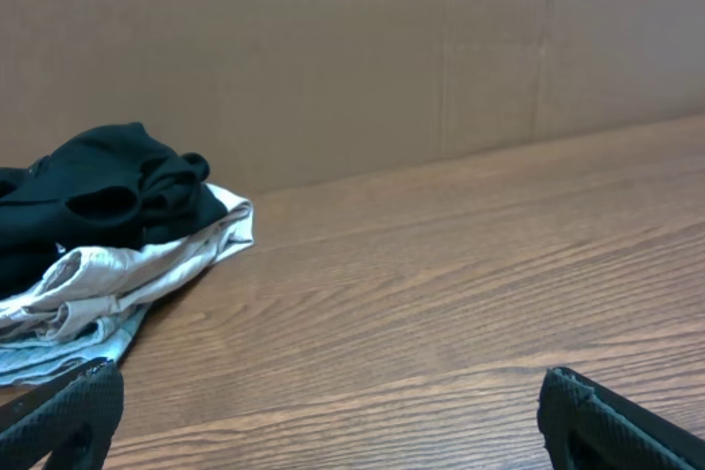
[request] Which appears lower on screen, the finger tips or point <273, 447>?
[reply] point <273, 447>
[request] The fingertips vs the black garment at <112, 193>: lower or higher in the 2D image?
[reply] lower
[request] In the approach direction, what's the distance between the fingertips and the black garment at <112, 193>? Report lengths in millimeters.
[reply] 233
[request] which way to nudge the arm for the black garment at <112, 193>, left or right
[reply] left
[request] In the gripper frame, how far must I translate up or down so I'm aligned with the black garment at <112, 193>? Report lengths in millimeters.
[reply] 47 down
